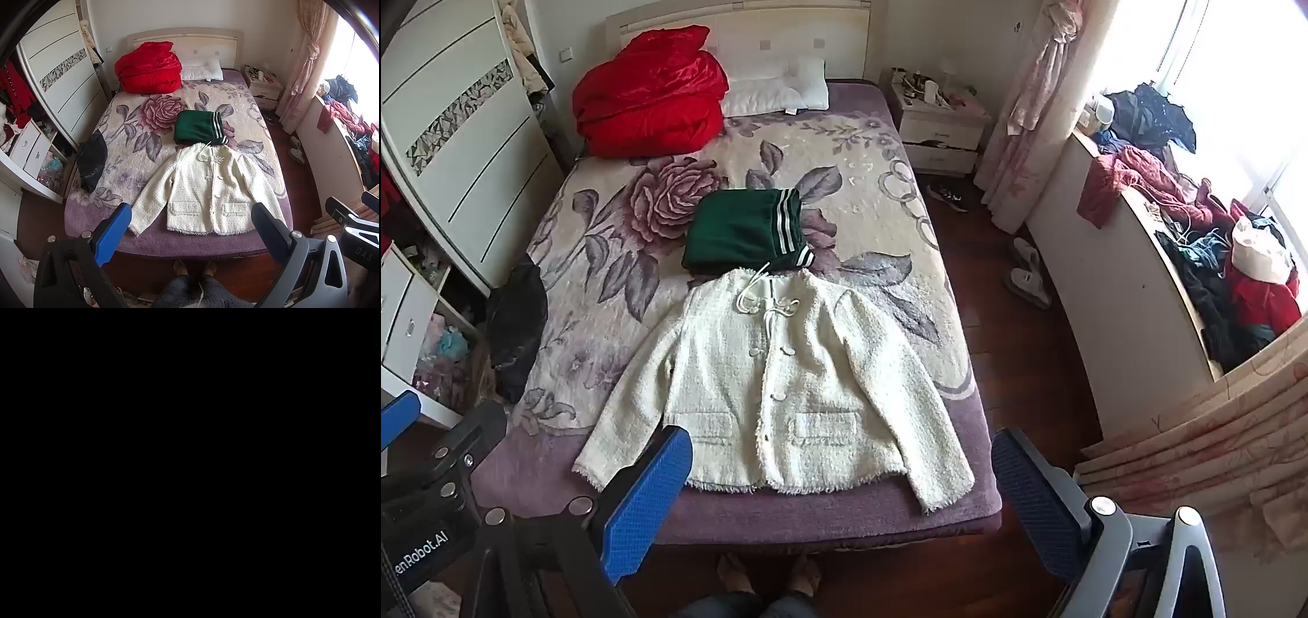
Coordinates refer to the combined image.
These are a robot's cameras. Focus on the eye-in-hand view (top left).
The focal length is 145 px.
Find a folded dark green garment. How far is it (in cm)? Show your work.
Position in the image: (199, 128)
Edges: (174, 128), (222, 128)
Span in pixels = 222 − 174 = 48 px
Physical span ≈ 31.4 cm
Distance = focal length × physical span ÷ span in pixels = 145 × 31.4 ÷ 48 = 94.9 cm
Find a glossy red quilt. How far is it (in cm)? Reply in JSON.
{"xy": [148, 67], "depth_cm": 107.9}
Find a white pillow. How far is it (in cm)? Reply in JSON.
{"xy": [203, 70], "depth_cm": 136.8}
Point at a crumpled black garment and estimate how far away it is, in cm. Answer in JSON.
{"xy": [91, 163], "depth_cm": 79.2}
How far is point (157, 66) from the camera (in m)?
1.095
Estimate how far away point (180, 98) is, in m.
1.219
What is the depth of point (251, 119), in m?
1.062
